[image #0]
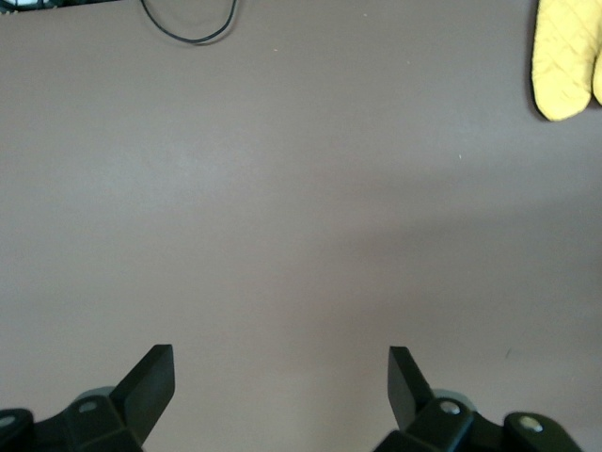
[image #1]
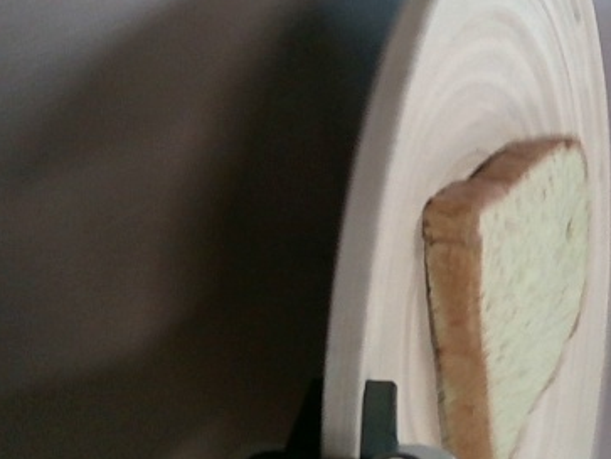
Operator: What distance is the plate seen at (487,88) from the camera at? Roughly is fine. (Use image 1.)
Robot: I'd say 0.23 m.
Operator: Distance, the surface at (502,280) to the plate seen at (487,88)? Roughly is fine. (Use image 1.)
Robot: 0.07 m or so.
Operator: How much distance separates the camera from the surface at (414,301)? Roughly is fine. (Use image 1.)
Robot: The depth is 0.21 m.
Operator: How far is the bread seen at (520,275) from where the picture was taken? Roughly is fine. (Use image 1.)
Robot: It's 0.24 m away.
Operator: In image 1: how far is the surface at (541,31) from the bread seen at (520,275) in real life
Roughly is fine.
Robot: Around 0.10 m, point to point.
